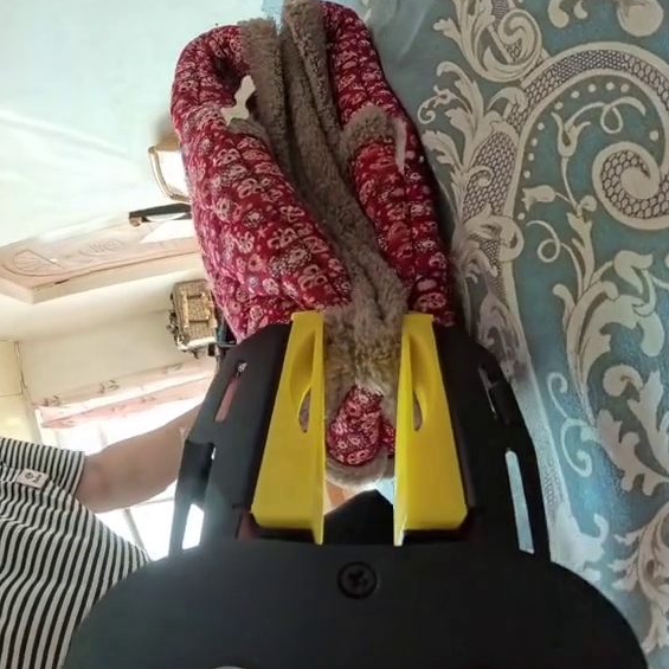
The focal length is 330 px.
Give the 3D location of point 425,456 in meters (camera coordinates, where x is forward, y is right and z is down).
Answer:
(0.070, 0.020, 0.028)

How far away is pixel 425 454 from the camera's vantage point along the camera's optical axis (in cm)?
7.1

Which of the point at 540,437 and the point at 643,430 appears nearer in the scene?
the point at 643,430

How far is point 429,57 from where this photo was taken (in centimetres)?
15.8

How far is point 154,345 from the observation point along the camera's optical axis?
3200 mm

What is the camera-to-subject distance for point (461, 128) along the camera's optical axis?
0.508ft

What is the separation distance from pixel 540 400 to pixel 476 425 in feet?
0.31

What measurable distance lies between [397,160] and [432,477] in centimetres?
18.0

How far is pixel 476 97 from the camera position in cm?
13.7

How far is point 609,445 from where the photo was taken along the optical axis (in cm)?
10.3

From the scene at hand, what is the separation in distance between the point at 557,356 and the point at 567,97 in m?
0.11

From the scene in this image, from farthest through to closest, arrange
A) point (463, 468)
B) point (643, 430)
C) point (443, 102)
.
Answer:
point (443, 102), point (643, 430), point (463, 468)

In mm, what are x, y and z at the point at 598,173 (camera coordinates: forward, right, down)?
(91, 99, -61)

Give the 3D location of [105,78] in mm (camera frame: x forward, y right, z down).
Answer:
(585, -607, -645)

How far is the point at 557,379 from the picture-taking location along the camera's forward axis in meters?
0.13

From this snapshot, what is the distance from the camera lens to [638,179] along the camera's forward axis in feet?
0.25

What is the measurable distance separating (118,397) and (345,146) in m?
3.60

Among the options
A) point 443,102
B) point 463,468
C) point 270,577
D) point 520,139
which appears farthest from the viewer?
point 443,102

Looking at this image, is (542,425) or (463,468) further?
(542,425)

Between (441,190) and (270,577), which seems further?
(441,190)

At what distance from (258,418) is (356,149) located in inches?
7.18

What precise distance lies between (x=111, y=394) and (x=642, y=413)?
3.68 meters

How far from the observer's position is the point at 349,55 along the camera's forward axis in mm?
201
